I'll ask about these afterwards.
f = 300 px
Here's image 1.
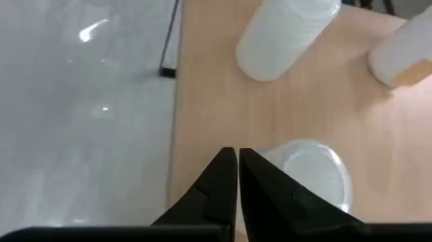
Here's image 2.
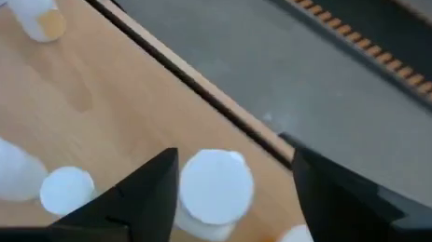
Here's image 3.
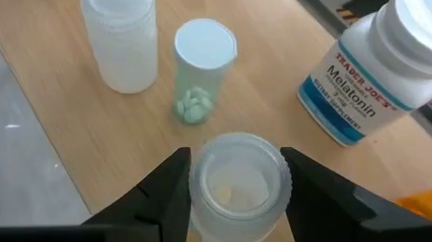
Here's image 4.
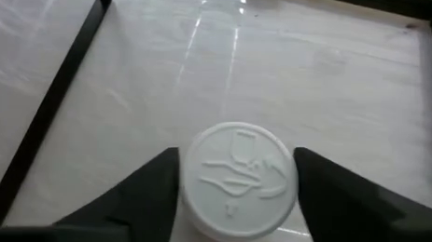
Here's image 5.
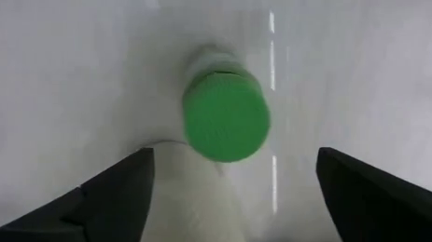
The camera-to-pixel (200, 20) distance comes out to 221 millimeters.
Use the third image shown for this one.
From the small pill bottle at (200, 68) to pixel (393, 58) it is 79 millimeters.
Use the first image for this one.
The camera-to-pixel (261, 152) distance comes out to 168 millimeters.
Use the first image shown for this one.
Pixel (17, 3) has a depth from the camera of 311 millimeters.
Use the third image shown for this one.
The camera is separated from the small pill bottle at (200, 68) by 119 millimeters.
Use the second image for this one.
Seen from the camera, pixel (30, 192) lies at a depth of 194 millimeters.
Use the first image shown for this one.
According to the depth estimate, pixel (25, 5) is 314 millimeters from the camera.
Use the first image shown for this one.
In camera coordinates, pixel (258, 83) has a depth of 183 millimeters.
